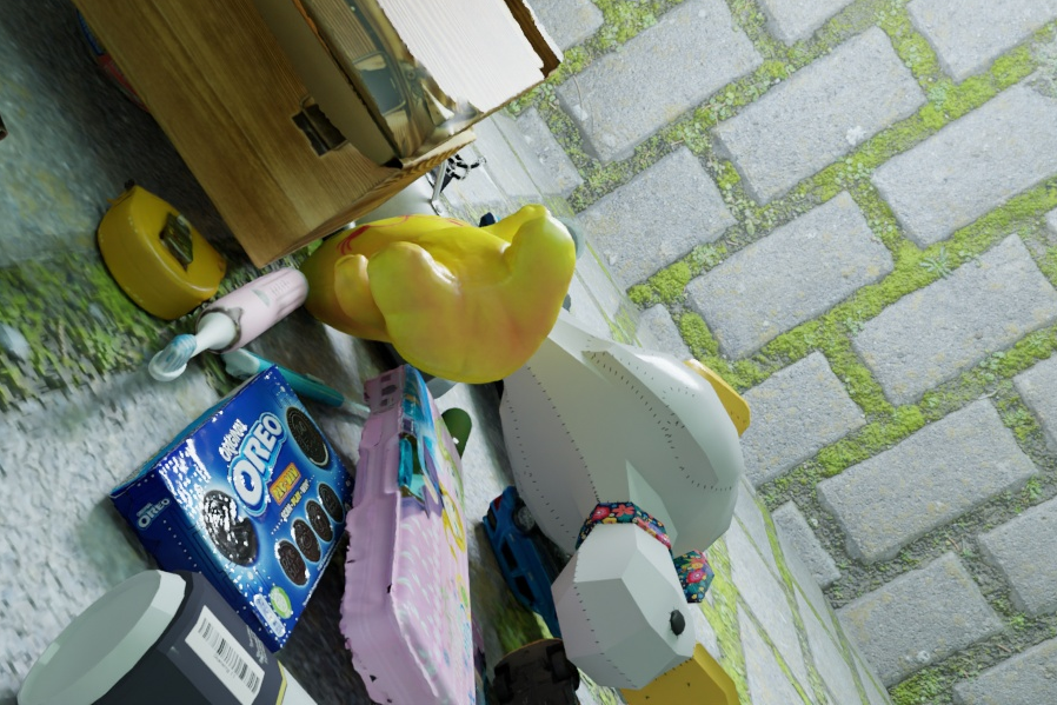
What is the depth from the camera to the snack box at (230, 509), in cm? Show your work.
Opposite edges: (150, 459), (292, 632)
Real size across the view ~ 9.6 cm
Size in the image = sqrt((292 - 150)**2 + (632 - 459)**2) = 224 px
Focal length ~ 1080 px
Distance from the camera = focal length * real size / size in the image = 1080 * 9.6 / 224 = 46.3 cm
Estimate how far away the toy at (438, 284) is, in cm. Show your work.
Opposite edges: (304, 307), (570, 286)
Real size across the view ~ 15.5 cm
Size in the image = sqrt((570 - 304)**2 + (307 - 286)**2) = 267 px
Distance from the camera = focal length * real size / size in the image = 1080 * 15.5 / 267 = 62.7 cm
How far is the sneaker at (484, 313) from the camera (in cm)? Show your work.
Opposite edges: (368, 269), (575, 269)
Real size across the view ~ 16.0 cm
Size in the image = 575 - 368 = 207 px
Distance from the camera = focal length * real size / size in the image = 1080 * 16.0 / 207 = 83.5 cm
